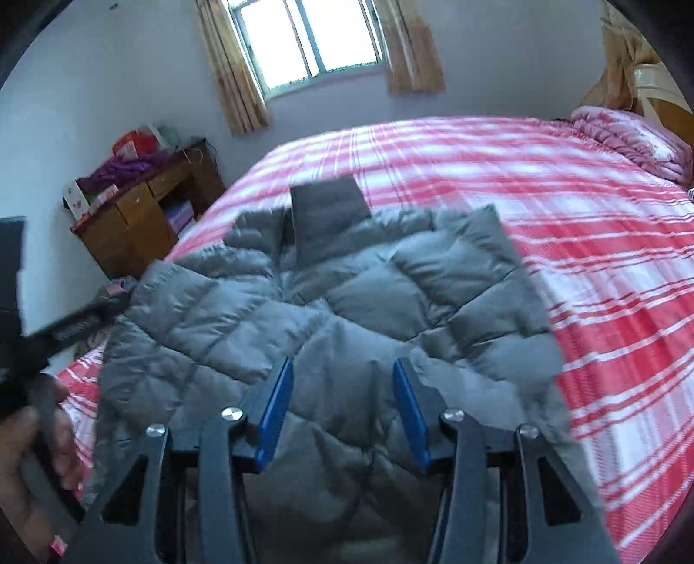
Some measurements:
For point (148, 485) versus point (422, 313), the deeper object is point (422, 313).
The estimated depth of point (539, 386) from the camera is 118 mm.
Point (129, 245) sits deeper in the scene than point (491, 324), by 955 mm.
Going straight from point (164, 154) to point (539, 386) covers 1981 mm.
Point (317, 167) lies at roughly 649 mm from the camera.
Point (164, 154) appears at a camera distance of 1304 mm.
